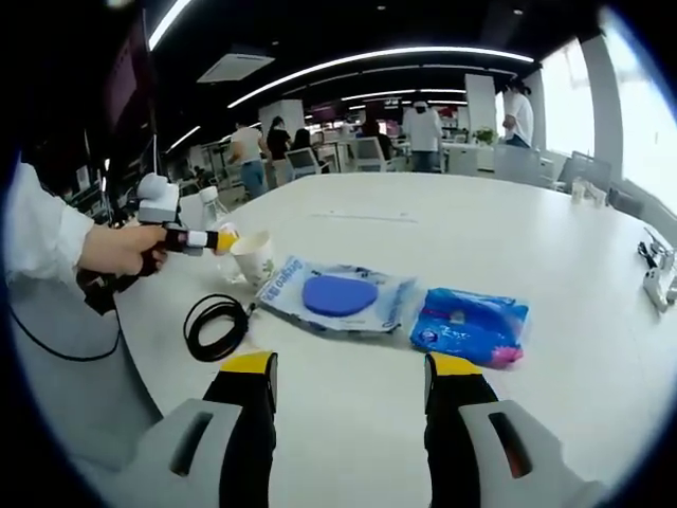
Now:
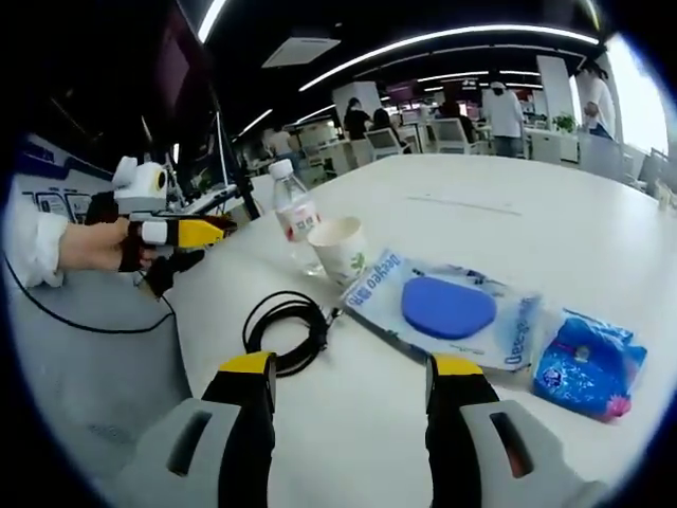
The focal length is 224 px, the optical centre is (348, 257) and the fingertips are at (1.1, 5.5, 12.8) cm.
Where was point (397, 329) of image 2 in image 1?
[298, 313]
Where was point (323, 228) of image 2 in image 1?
[241, 241]
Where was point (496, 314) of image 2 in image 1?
[378, 296]
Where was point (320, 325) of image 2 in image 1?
[242, 318]
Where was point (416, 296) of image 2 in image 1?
[314, 290]
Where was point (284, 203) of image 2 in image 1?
[210, 223]
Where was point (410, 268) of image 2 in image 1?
[310, 270]
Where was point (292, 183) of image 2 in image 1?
[216, 206]
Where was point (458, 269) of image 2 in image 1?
[348, 267]
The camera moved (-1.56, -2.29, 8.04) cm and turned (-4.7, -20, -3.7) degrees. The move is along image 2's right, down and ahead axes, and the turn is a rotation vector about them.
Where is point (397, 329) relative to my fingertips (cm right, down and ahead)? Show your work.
Match in image 1: (298, 313)
Lens distortion: small
Without the rotation = (298, 313) rotated by (4.7, 20, 3.7) degrees = (375, 292)
Disparity in y = 292 − 329 = -37 px
Pixels from centre = 292 − 257 = 35 px
Depth = (focal length × move down − pixels from centre × move ahead) / disparity = (224 × (-2.29) − 35 × 8.04) / (-37) = (-512.96 − 281.4) / (-37) = -794.36 / (-37) = 21.5 cm
Right of the camera ≈ 5.0 cm
Down from the camera ≈ 7.4 cm
From the fingertips = (right, down, depth) − fingertips = (5.0, 7.4, 21.5) − (1.1, 5.5, 12.8) = (3.9, 1.9, 8.7) cm
Between the fingers? no
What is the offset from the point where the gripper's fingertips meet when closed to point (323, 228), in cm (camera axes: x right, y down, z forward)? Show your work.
Match in image 1: (241, 241)
Lens distortion: small
Without the rotation = (241, 241) rotated by (4.7, 20, 3.7) degrees = (327, 221)
Disparity in y = 221 − 228 = -7 px, too small to triangulate
Estimated depth ≈ 29.3 cm
Right of the camera = (x − centre x) × depth / focal length = (323 − 348) × 29.3 / 224 = -3.3 cm
Down from the camera = (y − centre y) × depth / focal length = (228 − 257) × 29.3 / 224 = -3.8 cm
From the fingertips = (right, down, depth) − fingertips = (-3.3, -3.8, 29.3) − (1.1, 5.5, 12.8) = (-4.4, -9.3, 16.5) cm
Between the fingers? no
